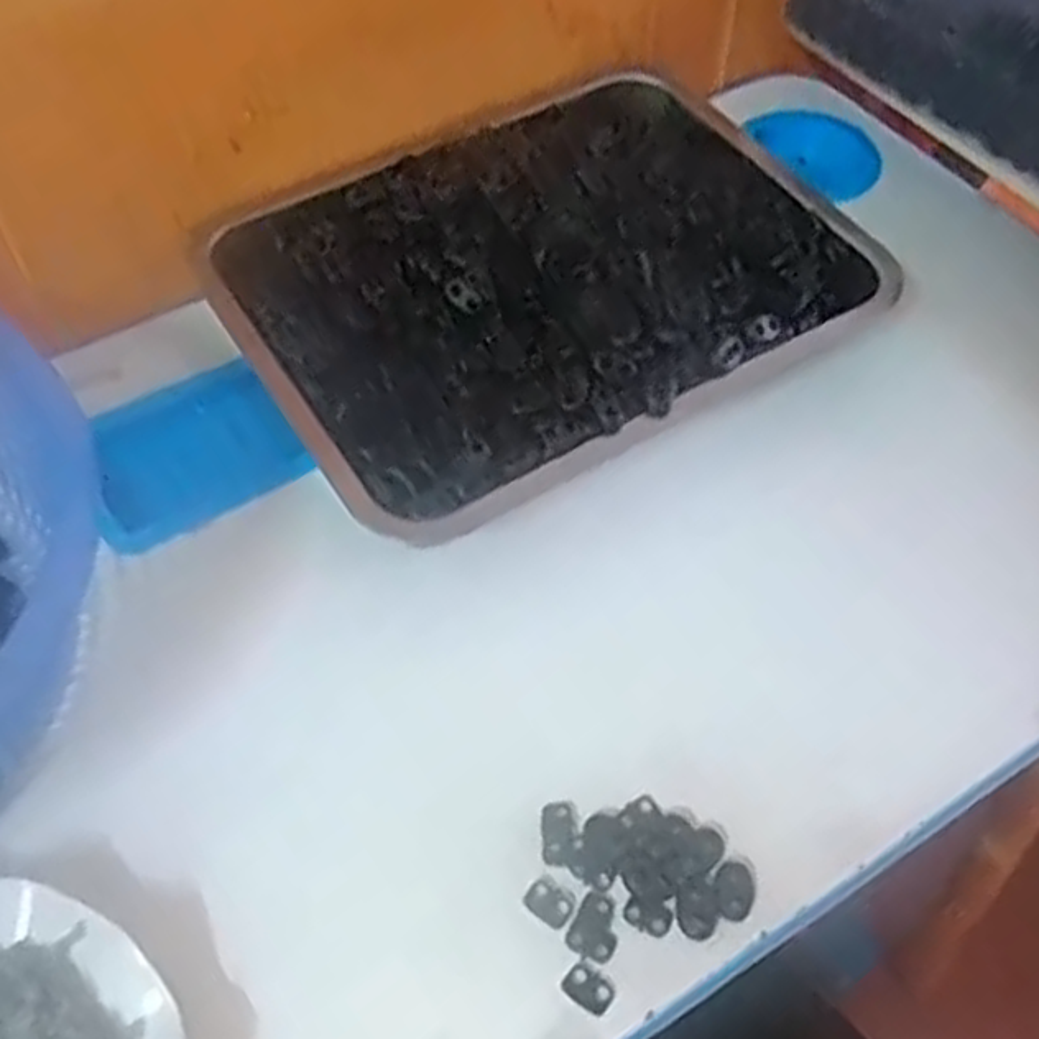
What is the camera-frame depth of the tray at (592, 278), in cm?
55.8
